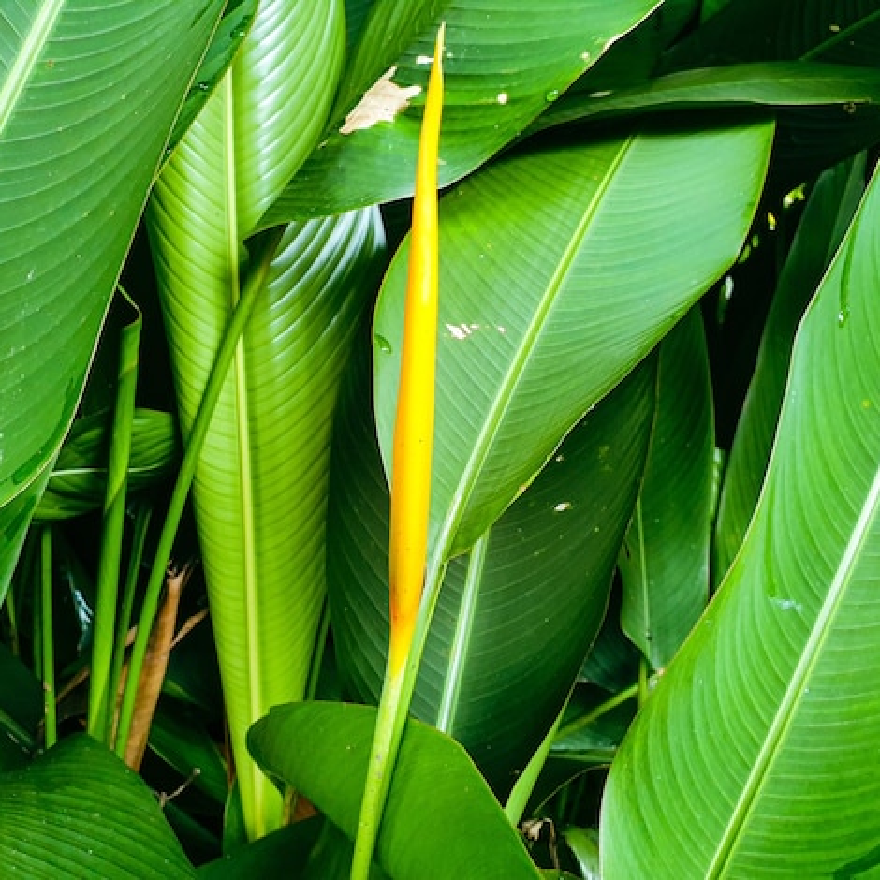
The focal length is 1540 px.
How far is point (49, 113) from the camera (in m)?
0.591
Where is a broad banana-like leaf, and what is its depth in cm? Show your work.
Position in the image: (560, 298)
Edges: (388, 470), (751, 122)
Apparent size = √((751 − 388)² + (470 − 122)²) = 503 px
Physical size ≈ 23.4 cm
Depth = focal length × physical size / apparent size = 1540 × 23.4 / 503 = 71.6 cm
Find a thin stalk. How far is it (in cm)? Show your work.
Position in the image: (188, 476)
Edges: (117, 753), (270, 233)
Apparent size = √((270 − 117)² + (753 − 233)²) = 542 px
Physical size ≈ 26.0 cm
Depth = focal length × physical size / apparent size = 1540 × 26.0 / 542 = 73.9 cm
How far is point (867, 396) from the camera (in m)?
0.650
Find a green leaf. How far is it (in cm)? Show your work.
Position in the image: (266, 459)
Edges: (249, 824), (289, 229)
Apparent size = √((289 − 249)² + (824 − 229)²) = 596 px
Physical size ≈ 30.9 cm
Depth = focal length × physical size / apparent size = 1540 × 30.9 / 596 = 79.8 cm
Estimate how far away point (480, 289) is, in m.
0.716
